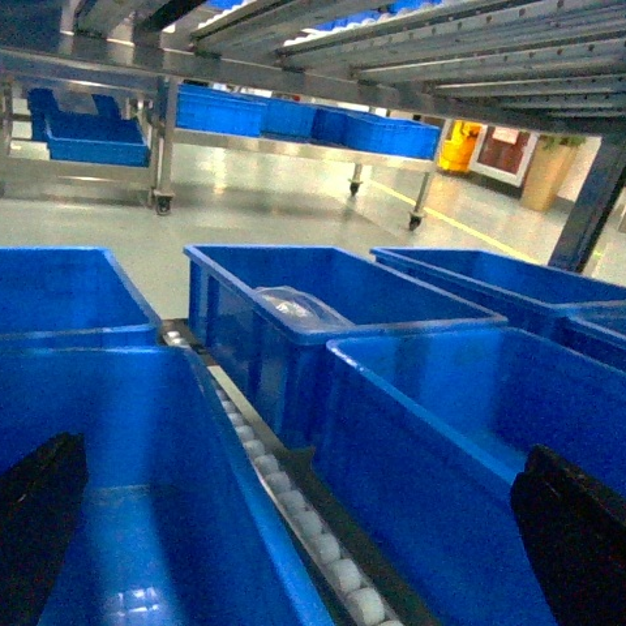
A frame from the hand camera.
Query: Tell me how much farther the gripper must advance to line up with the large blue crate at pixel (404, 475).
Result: 27.2cm
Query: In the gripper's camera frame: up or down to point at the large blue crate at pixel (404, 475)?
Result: down
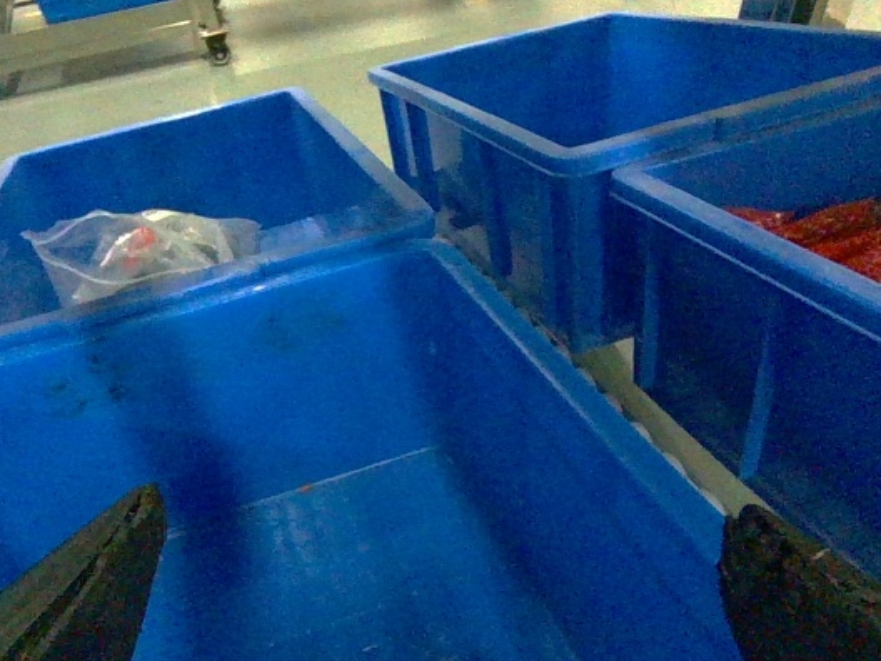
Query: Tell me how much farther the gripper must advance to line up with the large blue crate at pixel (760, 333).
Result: 24.6cm
